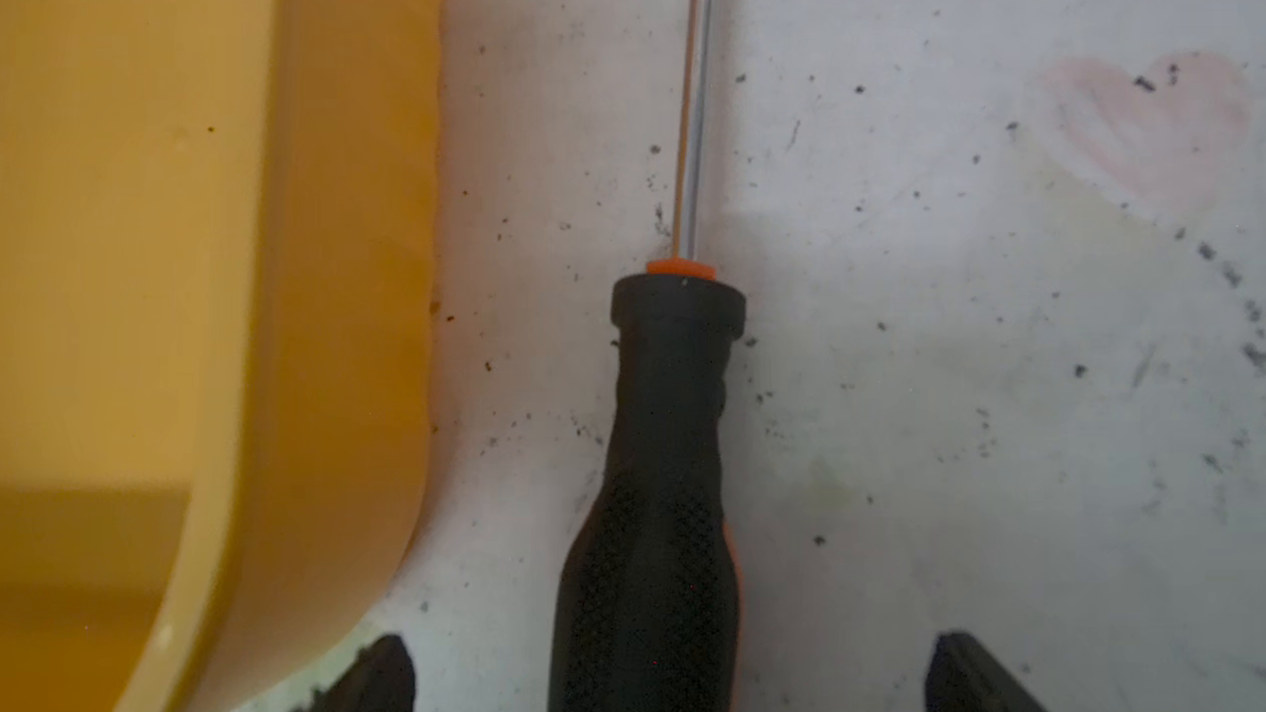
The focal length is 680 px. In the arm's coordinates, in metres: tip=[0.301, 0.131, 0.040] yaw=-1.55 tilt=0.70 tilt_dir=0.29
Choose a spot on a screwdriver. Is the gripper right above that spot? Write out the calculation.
Screwdriver: pixel (647, 592)
Going straight down, the gripper lands at: (672, 655)
Offset right in the picture ≈ -0.004 m
Offset up in the picture ≈ 0.008 m
Picture right, in the arm's axes = (cos(yaw), sin(yaw)) = (cos(-1.55), sin(-1.55)) = (0.021, -1.000)
Picture up, in the arm's axes = (-sin(yaw), cos(yaw)) = (1.000, 0.021)
Move = offset right · picture right + offset up · picture up = -0.004 · (0.021, -1.000) + 0.008 · (1.000, 0.021) = (0.008, 0.004) m
Target = tip + move = (0.301, 0.131) + (0.008, 0.004) = (0.309, 0.135) m
Length of the move = √(0.008² + 0.004²) = 0.009 m
Lined up (within 0.02 m)? 0.009 < 0.02, so yes
